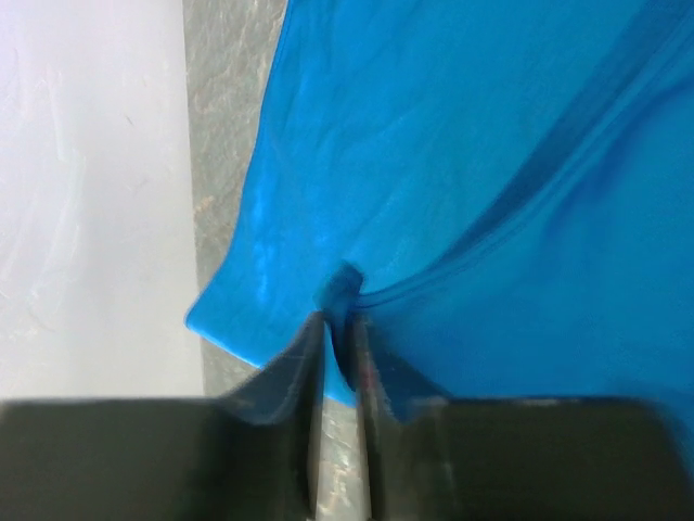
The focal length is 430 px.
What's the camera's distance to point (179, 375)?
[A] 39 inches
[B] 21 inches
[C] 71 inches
B
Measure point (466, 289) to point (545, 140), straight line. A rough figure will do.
2 inches.
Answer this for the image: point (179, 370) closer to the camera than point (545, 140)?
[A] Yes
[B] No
B
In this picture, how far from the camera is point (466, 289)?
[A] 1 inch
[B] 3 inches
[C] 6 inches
C
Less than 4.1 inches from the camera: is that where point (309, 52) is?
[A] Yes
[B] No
B
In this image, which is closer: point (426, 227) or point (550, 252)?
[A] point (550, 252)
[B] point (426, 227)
A
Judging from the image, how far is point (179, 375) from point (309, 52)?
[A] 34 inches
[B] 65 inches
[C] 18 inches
C
